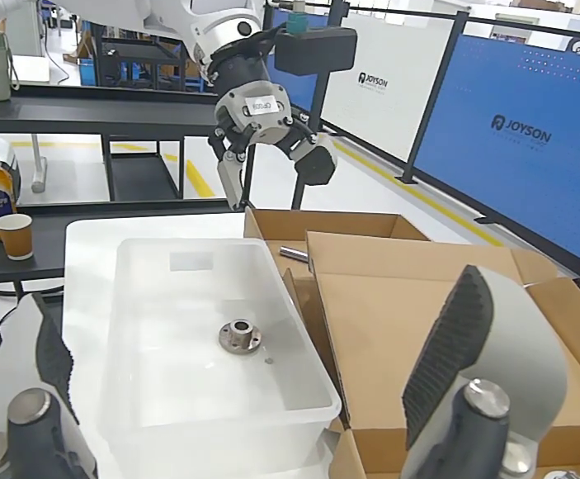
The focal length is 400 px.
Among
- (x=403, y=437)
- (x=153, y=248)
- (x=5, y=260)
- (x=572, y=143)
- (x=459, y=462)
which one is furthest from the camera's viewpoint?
(x=572, y=143)

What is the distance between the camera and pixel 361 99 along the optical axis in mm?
3515

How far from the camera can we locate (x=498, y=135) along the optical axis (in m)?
2.390

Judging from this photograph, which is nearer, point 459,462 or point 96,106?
point 459,462

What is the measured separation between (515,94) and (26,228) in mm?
2465

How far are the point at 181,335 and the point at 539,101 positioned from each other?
93.08 inches

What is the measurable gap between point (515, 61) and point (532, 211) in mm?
842

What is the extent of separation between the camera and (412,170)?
3.068 m

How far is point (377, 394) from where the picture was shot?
1.278 feet

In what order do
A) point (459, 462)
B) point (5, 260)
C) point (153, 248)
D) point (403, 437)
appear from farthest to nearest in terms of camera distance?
point (5, 260), point (153, 248), point (403, 437), point (459, 462)

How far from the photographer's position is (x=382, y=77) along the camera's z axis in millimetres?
3237

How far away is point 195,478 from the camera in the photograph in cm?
34.2

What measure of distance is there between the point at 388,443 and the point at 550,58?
2369 millimetres

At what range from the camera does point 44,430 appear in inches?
2.71

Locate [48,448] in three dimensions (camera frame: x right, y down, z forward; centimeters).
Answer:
(-4.3, 3.7, 6.6)

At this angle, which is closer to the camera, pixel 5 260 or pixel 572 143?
pixel 5 260

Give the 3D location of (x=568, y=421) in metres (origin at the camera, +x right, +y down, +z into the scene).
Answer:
(0.283, 0.186, 0.406)

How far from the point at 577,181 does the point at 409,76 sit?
144.8cm

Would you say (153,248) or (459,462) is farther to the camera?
(153,248)

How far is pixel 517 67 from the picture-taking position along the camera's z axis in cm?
221.9

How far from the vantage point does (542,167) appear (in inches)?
85.61

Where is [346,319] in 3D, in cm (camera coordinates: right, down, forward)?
(6.1, 9.3, 45.9)

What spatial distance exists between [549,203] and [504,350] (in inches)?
98.24
